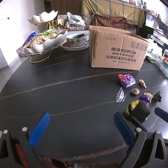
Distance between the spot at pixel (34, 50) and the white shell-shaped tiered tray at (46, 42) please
7.1 cm
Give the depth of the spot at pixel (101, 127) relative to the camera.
16.5 cm
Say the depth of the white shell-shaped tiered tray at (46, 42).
29.0 cm
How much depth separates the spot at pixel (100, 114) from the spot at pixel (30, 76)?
11.5 cm
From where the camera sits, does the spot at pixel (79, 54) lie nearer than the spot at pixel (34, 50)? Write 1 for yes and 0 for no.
0
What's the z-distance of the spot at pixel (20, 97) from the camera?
22.6 cm
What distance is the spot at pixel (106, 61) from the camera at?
29.4 cm
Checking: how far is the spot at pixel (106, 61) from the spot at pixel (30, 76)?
33.4 cm
